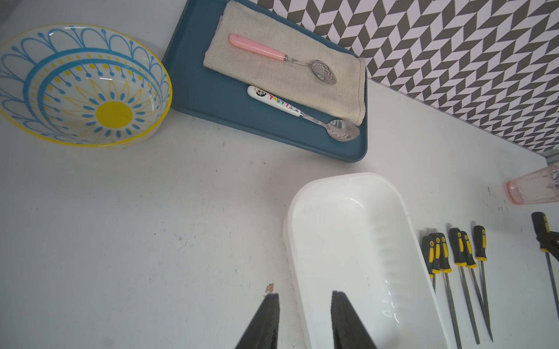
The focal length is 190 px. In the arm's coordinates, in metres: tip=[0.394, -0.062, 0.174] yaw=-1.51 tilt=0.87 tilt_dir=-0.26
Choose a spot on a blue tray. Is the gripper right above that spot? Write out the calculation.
Blue tray: at (212, 99)
Spot straight below the gripper: (244, 273)
Gap right in the picture ≈ -0.065 m
Gap up in the picture ≈ 0.221 m
Picture right, in the arm's axes = (cos(yaw), sin(yaw)) = (cos(-1.51), sin(-1.51)) = (0.061, -0.998)
Picture up, in the arm's axes = (-sin(yaw), cos(yaw)) = (0.998, 0.061)
Move = gap right · picture right + gap up · picture up = -0.065 · (0.061, -0.998) + 0.221 · (0.998, 0.061) = (0.217, 0.078) m
New position = tip + move = (0.394, -0.062) + (0.217, 0.078) = (0.611, 0.016) m
Length of the move = √(0.217² + 0.078²) = 0.231 m
Lined up (within 0.02 m)? 0.231 ≥ 0.02, so no
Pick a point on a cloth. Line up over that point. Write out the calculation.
Cloth: at (327, 96)
Spot straight below the gripper: (244, 273)
Gap right in the picture ≈ 0.119 m
Gap up in the picture ≈ 0.265 m
Picture right, in the arm's axes = (cos(yaw), sin(yaw)) = (cos(-1.51), sin(-1.51)) = (0.061, -0.998)
Picture up, in the arm's axes = (-sin(yaw), cos(yaw)) = (0.998, 0.061)
Move = gap right · picture right + gap up · picture up = 0.119 · (0.061, -0.998) + 0.265 · (0.998, 0.061) = (0.272, -0.103) m
New position = tip + move = (0.394, -0.062) + (0.272, -0.103) = (0.666, -0.165) m
Length of the move = √(0.272² + (-0.103)²) = 0.291 m
Lined up before the move (within 0.02 m)? 0.291 ≥ 0.02, so no
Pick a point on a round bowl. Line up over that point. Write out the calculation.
Round bowl: at (84, 87)
Spot straight below the gripper: (244, 273)
Gap right in the picture ≈ -0.201 m
Gap up in the picture ≈ 0.194 m
Picture right, in the arm's axes = (cos(yaw), sin(yaw)) = (cos(-1.51), sin(-1.51)) = (0.061, -0.998)
Picture up, in the arm's axes = (-sin(yaw), cos(yaw)) = (0.998, 0.061)
Move = gap right · picture right + gap up · picture up = -0.201 · (0.061, -0.998) + 0.194 · (0.998, 0.061) = (0.181, 0.212) m
New position = tip + move = (0.394, -0.062) + (0.181, 0.212) = (0.575, 0.150) m
Length of the move = √(0.181² + 0.212²) = 0.279 m
Lined up before the move (within 0.02 m)? 0.279 ≥ 0.02, so no
